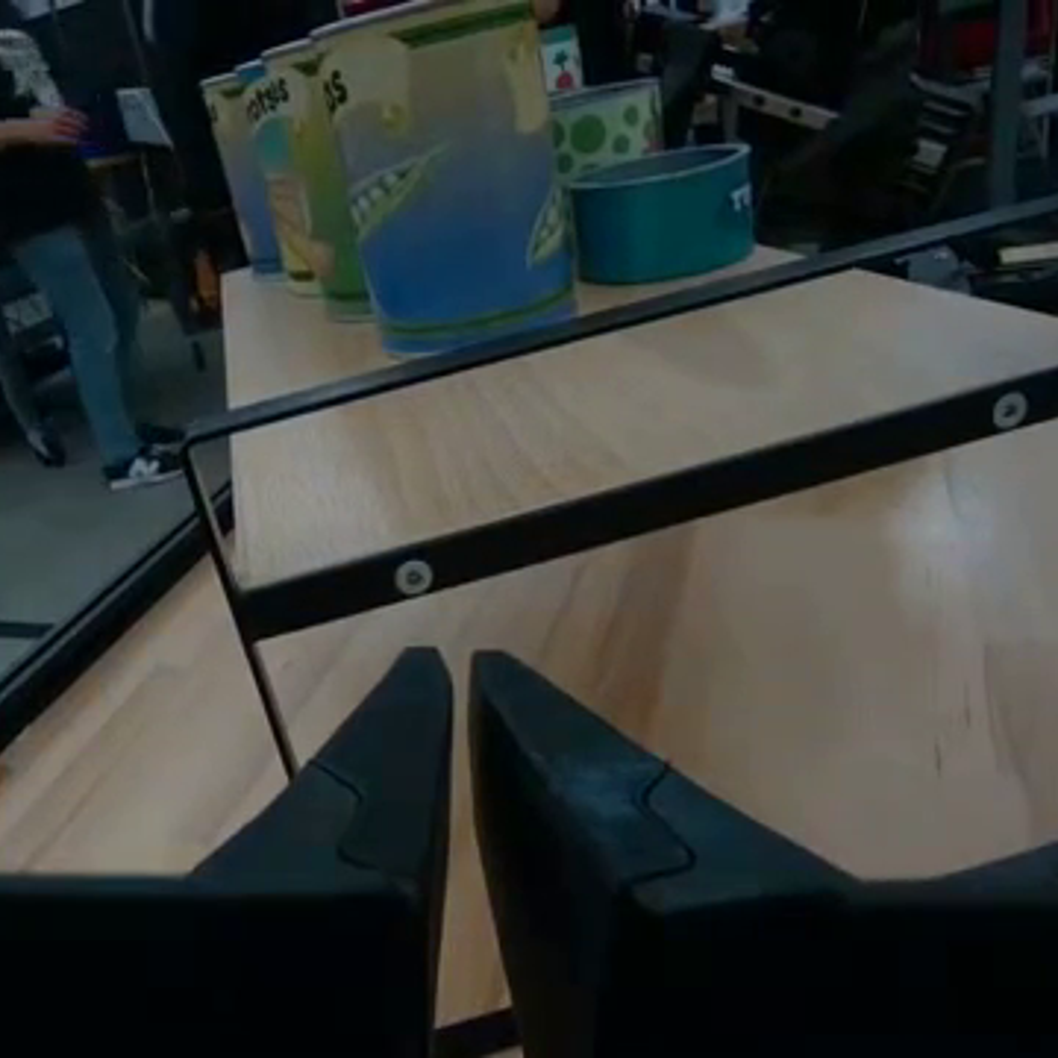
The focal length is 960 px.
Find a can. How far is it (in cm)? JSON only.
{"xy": [430, 63], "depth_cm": 26.1}
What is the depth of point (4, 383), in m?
3.655
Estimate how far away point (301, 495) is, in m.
0.223
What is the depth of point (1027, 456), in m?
0.459
